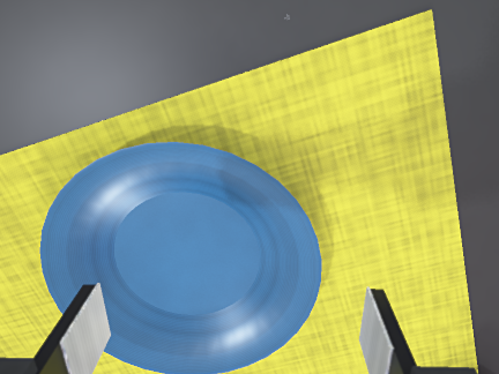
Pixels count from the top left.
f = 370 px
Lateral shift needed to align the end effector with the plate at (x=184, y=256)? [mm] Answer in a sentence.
For the fingers to line up with the plate at (x=184, y=256), the hand should shift 36mm left.
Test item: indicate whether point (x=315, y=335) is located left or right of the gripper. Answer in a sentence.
To line up with point (x=315, y=335), the gripper must shift right.
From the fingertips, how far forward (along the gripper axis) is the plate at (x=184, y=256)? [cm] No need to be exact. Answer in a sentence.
The fingertips would draw even with the plate at (x=184, y=256) after a forward move of 9cm.
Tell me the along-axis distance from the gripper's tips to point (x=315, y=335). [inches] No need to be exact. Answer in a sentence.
The fingertips would draw even with point (x=315, y=335) after a forward move of 4in.
